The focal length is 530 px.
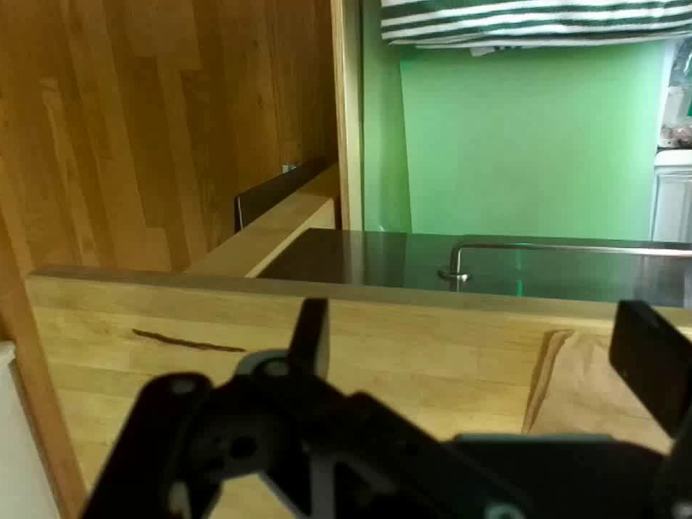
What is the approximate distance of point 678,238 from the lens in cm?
62.8

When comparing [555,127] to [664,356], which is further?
[555,127]

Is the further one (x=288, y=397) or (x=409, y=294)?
(x=409, y=294)

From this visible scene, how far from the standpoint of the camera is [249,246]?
0.511 m

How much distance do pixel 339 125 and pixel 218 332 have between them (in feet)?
1.112

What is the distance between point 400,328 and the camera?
0.317 metres

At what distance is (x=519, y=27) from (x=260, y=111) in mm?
881

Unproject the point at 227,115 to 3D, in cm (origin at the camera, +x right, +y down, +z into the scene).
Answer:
(-29.0, -35.2, 131.1)

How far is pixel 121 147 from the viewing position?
1423mm

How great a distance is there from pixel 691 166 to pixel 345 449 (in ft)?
2.174

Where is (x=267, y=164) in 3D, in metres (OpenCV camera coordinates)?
(-0.197, -0.237, 1.334)

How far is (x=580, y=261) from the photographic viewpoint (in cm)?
42.8

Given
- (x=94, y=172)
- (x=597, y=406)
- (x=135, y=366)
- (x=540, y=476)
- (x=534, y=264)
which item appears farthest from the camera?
(x=94, y=172)

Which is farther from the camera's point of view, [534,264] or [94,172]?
[94,172]

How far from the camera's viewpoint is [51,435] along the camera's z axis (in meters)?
1.893

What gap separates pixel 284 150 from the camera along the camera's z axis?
1309mm

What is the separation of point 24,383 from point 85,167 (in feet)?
2.808

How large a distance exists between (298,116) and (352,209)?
0.682 meters

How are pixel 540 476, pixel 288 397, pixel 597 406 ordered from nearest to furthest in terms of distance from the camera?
1. pixel 540 476
2. pixel 288 397
3. pixel 597 406

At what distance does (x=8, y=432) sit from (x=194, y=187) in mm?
1040

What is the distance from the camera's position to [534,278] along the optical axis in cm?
40.8

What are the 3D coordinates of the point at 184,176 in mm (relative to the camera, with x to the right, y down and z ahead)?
(-422, -216, 1405)

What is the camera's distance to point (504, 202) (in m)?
0.640
